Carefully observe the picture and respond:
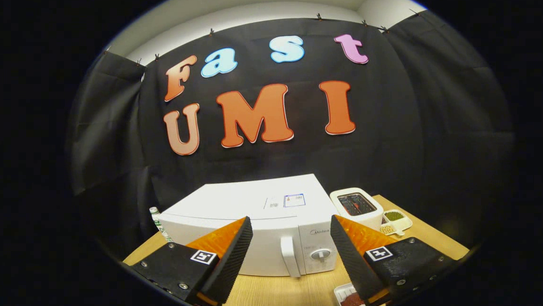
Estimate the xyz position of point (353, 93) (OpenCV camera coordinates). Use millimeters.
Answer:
(378, -325, 607)

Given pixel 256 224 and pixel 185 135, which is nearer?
pixel 256 224

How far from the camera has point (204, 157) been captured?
0.748 meters

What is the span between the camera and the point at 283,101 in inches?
25.64

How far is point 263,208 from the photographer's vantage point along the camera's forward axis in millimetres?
272

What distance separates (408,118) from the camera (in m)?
0.563

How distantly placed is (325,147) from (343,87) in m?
0.343

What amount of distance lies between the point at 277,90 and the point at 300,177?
46.1 centimetres

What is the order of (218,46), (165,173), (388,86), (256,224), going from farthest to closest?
1. (165,173)
2. (218,46)
3. (388,86)
4. (256,224)

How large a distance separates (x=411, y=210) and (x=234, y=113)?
1207mm

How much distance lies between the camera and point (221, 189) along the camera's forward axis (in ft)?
1.348

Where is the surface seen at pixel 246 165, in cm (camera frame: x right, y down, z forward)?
(-12.0, 6.8, 71.9)

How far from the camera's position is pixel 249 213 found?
0.856 feet

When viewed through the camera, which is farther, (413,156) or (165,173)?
(165,173)

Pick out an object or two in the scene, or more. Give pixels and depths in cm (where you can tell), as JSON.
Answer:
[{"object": "small white divided dish", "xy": [396, 221], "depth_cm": 34.4}, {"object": "white toaster", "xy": [357, 206], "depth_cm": 32.9}, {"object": "light wooden table", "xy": [284, 298]}, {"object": "microwave oven", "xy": [244, 211], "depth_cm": 26.8}]

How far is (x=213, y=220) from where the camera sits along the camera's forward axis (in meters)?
0.243

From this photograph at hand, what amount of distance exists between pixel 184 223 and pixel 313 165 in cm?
57.3

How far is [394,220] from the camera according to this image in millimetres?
353
